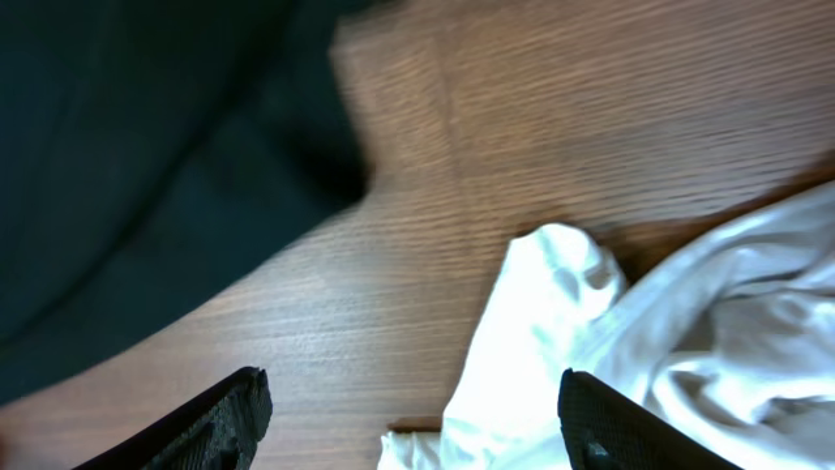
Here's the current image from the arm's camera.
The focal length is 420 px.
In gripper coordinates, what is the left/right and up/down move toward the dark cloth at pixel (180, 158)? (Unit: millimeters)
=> 107 mm to the left, 22 mm up
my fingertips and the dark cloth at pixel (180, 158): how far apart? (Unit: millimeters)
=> 159 mm
